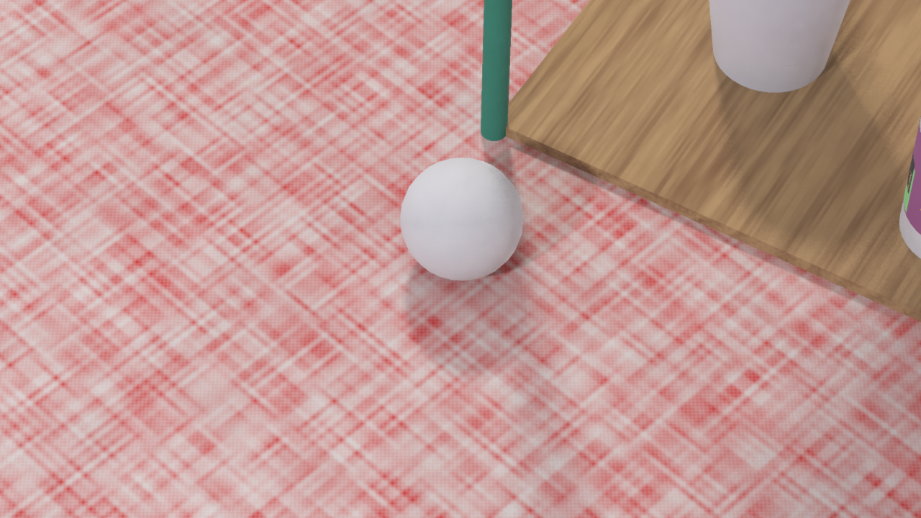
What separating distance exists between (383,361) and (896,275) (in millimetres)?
242

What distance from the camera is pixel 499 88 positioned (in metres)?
1.322

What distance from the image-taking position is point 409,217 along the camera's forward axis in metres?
1.268

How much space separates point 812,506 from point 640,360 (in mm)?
107

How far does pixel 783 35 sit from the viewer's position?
4.342 feet

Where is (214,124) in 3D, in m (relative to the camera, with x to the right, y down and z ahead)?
(-0.120, -0.065, 1.355)

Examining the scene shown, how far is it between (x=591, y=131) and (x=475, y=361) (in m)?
0.146

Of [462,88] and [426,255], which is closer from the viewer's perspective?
[426,255]

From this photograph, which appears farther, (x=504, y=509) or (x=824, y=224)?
(x=824, y=224)

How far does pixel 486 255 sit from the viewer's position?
1263 mm

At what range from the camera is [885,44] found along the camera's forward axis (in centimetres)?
138.6

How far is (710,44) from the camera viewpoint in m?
1.384

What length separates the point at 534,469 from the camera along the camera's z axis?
123.0cm

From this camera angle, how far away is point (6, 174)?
1.334m

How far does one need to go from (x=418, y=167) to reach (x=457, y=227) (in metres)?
0.092

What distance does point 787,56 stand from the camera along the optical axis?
1338 mm

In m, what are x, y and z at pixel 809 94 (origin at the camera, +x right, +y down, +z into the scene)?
(0.171, -0.081, 1.364)

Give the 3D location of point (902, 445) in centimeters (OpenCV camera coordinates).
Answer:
(19.7, 8.3, 124.0)

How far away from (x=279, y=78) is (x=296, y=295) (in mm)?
137

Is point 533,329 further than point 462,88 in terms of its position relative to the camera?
No

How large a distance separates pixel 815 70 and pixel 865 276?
122 mm
